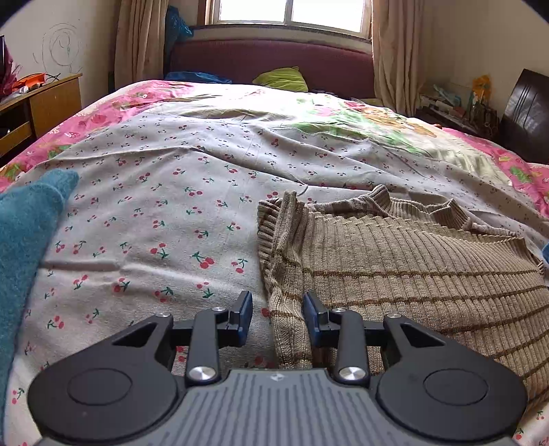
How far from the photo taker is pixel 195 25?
150.1 cm

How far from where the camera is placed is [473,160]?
52.8 centimetres

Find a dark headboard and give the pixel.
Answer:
(525, 113)

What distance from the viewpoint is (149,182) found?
0.257 metres

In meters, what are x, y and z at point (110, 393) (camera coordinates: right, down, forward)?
(-0.041, 0.038, 0.044)

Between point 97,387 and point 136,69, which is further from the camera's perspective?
point 136,69

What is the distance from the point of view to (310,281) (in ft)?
0.569

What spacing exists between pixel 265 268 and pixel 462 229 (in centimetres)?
26.4

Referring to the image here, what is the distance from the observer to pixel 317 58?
1576mm

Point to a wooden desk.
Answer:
(41, 103)

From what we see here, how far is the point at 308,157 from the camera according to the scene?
37.3 cm

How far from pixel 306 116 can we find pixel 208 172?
416 mm

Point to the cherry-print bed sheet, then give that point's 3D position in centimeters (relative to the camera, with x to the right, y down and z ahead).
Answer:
(165, 213), at (-10.1, -2.3, 21.7)

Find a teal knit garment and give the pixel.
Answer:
(24,247)

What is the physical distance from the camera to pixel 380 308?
0.159 meters

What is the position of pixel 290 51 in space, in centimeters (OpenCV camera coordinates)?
(10.8, -141.4, 156.1)

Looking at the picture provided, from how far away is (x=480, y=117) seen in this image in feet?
3.309

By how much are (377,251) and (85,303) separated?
236mm

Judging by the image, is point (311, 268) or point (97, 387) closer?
point (97, 387)

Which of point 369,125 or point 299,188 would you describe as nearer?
point 299,188

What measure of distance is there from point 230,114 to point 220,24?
185.6 centimetres
